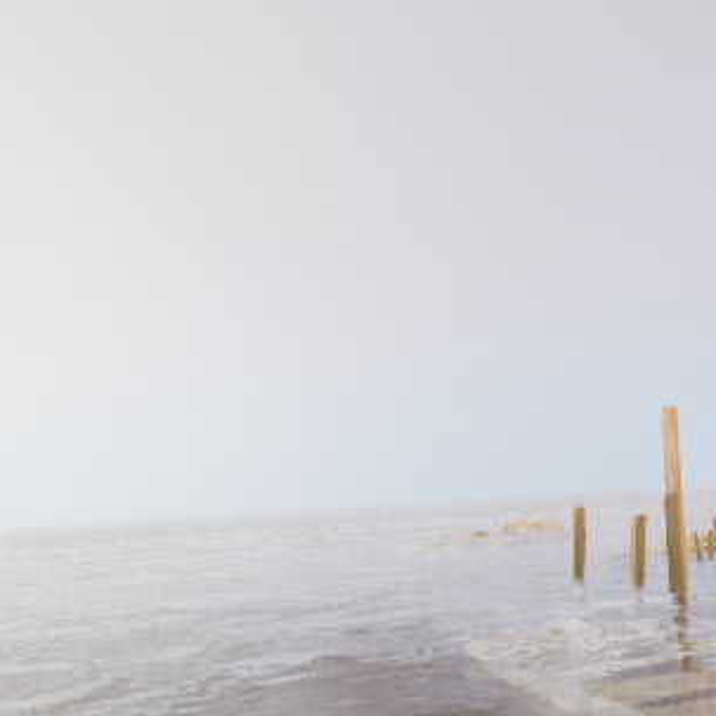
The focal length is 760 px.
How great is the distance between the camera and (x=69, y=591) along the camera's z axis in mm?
41343

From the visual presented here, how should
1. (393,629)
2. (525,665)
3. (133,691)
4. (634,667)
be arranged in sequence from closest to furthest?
(634,667) < (525,665) < (133,691) < (393,629)

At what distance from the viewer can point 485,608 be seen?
24374 mm

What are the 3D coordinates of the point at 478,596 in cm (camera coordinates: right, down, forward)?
(464, 934, 2749)

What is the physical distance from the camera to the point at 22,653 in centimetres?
2218

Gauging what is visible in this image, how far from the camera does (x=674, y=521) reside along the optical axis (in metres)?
19.2

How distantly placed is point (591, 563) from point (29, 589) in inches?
1290

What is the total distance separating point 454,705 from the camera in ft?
42.3

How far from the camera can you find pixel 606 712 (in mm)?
8597

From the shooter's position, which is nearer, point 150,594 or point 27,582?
point 150,594

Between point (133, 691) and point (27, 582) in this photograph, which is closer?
point (133, 691)

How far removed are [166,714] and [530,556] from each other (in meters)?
33.6

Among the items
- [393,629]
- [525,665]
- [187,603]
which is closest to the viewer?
[525,665]

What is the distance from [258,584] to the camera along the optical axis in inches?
1495

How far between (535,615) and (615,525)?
183 ft

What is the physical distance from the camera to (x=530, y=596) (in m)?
26.5

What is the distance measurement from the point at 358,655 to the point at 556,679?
788cm

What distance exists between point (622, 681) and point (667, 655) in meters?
2.26

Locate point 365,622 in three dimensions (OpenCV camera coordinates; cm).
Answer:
(24, 871, 2323)

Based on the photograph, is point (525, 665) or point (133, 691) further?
point (133, 691)

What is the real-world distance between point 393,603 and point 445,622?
5.42m

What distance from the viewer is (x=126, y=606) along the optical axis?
32.6 metres

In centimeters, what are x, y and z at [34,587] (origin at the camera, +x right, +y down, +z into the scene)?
(-1985, 1460, 4619)
